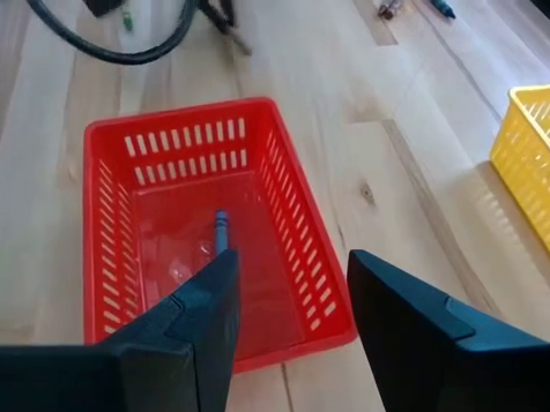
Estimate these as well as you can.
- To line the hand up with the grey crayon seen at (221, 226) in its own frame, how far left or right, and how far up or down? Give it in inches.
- Move 1.5 in to the left and 1.5 in down.
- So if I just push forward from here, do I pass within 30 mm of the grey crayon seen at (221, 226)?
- no
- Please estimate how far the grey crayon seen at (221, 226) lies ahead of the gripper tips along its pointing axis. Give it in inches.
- About 4.7 in along the axis.
